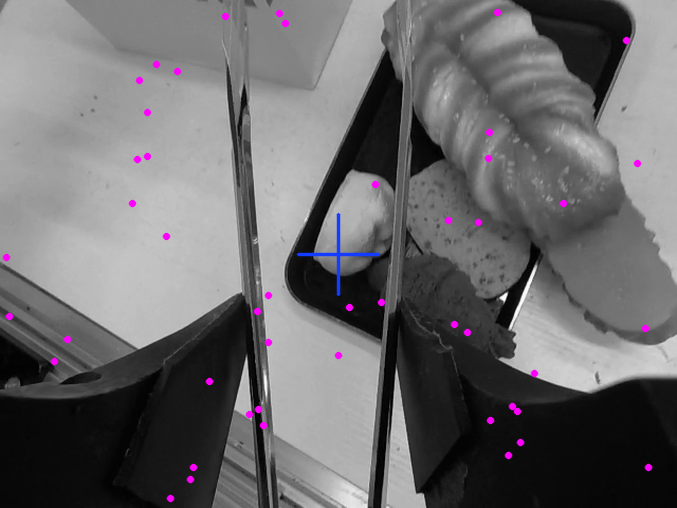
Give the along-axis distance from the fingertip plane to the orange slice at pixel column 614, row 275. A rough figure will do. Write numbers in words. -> Sixty-nine millimetres.
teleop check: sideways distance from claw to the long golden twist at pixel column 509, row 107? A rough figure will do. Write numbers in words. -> One hundred fifteen millimetres right.
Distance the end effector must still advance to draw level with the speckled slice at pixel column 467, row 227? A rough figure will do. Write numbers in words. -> One hundred thirty-four millimetres.
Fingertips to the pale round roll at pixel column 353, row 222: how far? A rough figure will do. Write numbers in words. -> One hundred forty-three millimetres.
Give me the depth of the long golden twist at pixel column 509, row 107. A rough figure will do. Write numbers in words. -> Two hundred sixty-four millimetres.
